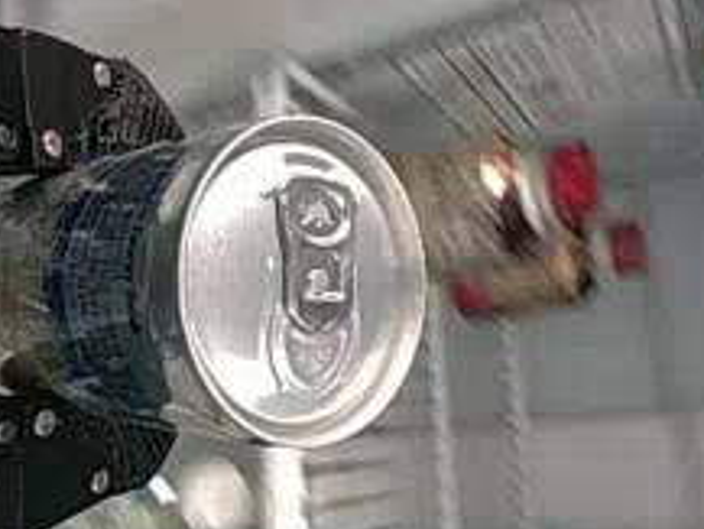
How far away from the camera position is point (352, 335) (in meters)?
0.123

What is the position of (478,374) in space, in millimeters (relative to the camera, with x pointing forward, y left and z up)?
(554, -101, -88)

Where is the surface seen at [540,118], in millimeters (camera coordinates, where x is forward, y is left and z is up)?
(443, -121, 93)

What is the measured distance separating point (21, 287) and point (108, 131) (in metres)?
0.039

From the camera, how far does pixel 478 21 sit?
33.9cm

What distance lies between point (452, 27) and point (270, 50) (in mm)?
92

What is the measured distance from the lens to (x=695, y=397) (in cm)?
53.6

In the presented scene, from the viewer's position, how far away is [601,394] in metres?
0.573

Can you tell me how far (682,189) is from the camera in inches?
22.17

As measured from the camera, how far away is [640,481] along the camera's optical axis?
533 mm

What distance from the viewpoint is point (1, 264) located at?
13.2 centimetres

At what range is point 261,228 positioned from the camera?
0.112 metres

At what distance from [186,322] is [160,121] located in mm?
77

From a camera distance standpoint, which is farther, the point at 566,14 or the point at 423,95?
the point at 423,95

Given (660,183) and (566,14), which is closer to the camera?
(566,14)

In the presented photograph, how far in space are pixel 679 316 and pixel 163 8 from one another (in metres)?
0.445

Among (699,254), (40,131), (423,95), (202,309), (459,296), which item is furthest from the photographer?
(699,254)

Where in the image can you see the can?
[157,283]
